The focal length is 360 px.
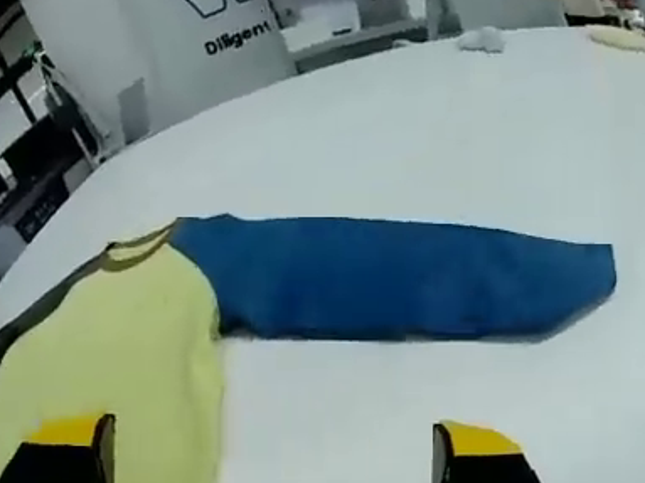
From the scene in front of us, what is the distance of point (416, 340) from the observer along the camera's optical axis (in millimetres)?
210

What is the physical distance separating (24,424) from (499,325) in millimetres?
415

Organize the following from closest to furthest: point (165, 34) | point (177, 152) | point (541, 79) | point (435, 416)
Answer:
point (435, 416), point (541, 79), point (177, 152), point (165, 34)

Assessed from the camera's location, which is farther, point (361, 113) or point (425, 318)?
point (361, 113)

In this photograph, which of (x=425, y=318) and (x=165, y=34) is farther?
(x=165, y=34)

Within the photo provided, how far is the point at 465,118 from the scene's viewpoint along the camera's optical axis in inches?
16.97

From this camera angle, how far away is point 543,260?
218 mm

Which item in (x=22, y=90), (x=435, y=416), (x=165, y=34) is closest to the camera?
(x=435, y=416)

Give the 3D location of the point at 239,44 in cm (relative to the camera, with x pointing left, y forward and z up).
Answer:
(54.3, 226.5, 145.3)

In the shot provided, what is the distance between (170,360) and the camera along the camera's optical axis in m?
0.247

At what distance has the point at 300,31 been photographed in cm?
179.4

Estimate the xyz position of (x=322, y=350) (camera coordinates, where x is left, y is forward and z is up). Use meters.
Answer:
(-0.001, 0.225, -0.071)

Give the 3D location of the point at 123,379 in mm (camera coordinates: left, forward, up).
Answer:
(161, 244, -115)

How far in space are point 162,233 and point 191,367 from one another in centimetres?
25.3

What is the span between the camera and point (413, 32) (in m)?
1.878

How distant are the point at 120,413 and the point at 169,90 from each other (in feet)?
8.789

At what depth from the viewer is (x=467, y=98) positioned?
0.483 meters

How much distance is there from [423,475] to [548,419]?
0.072 m

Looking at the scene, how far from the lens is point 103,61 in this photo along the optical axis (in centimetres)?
192.9

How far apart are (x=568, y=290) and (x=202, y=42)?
8.881 feet

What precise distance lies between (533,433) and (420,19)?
7.180 ft

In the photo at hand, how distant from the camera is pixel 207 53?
226.0 centimetres

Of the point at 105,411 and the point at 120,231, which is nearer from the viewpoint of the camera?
the point at 105,411
